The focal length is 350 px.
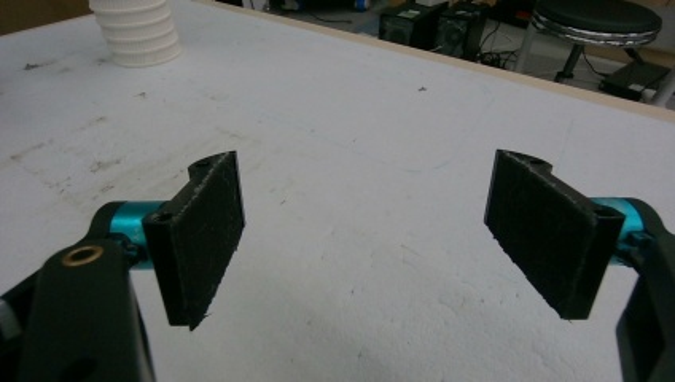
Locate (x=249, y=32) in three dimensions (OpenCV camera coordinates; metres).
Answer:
(-0.123, -0.220, 0.480)

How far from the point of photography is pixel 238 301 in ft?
0.590

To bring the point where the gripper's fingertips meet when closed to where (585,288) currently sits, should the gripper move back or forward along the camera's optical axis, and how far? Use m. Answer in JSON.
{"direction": "back", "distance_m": 0.037}

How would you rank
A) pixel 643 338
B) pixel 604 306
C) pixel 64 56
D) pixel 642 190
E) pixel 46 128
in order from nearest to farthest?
pixel 643 338 → pixel 604 306 → pixel 642 190 → pixel 46 128 → pixel 64 56

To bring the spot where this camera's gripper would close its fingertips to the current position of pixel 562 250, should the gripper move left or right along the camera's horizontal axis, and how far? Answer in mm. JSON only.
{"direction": "right", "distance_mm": 43}

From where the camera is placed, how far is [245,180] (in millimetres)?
251

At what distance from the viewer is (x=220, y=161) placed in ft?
0.313

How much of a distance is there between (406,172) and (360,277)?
0.322 feet

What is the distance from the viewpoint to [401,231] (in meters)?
0.216

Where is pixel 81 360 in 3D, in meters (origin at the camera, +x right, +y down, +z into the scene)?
(-0.034, 0.023, 0.046)

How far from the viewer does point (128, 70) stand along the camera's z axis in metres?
0.389

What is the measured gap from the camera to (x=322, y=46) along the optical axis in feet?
1.444

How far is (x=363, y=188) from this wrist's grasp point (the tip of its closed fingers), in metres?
0.132

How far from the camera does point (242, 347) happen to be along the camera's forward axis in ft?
0.534

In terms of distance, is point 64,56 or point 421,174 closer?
point 421,174

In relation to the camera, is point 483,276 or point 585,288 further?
point 483,276

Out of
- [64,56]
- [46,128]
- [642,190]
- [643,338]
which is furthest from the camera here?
[64,56]

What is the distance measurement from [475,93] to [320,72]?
16.5 centimetres

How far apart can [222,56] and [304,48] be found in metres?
0.102

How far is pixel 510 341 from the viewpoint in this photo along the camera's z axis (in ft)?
0.542

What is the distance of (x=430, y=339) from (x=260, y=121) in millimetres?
226

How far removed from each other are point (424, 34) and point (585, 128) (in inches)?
56.20

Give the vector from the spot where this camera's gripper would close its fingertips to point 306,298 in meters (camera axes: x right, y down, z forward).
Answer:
(-0.025, 0.050, 0.069)

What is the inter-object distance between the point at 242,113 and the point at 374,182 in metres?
0.149

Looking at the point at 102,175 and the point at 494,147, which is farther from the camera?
the point at 494,147

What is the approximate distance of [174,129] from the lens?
30.0 cm

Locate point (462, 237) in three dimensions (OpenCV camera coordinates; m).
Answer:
(0.077, 0.029, 0.212)
